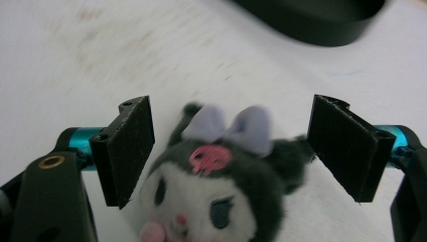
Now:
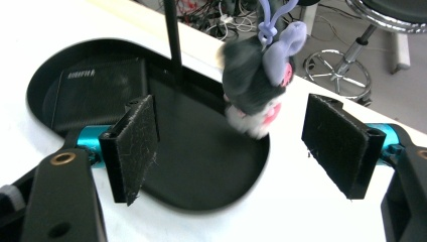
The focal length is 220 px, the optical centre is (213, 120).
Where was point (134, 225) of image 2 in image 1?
[243, 34]
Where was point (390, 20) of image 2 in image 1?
out of view
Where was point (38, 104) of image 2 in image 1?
out of view
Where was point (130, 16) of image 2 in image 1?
out of view
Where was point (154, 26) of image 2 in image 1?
out of view
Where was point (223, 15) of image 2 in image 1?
out of view
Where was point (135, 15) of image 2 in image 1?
out of view
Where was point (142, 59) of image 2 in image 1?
out of view
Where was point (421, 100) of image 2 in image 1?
out of view
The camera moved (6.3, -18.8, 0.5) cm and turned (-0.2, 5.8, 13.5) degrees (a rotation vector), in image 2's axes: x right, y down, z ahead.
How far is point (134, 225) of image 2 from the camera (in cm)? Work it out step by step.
Match in image 1: (243, 34)
Lens distortion: small
With the camera's turn undone = (243, 34) rotated by (0.2, -5.8, -13.5) degrees = (200, 31)
Shift in y = 31 - 225 = -194 px
Pixels from centre = 31 - 120 = -89 px
Depth = (focal length * move down - pixels from centre * move ahead) / shift = (220 * (-18.8) - (-89) * 0.5) / (-194) = (-4136 - (-44.5)) / (-194) = -4091.5 / (-194) = 21.1 cm
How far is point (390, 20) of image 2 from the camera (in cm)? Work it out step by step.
Match in image 1: out of view, so can't triangulate
Depth by eye ~ 67.1 cm
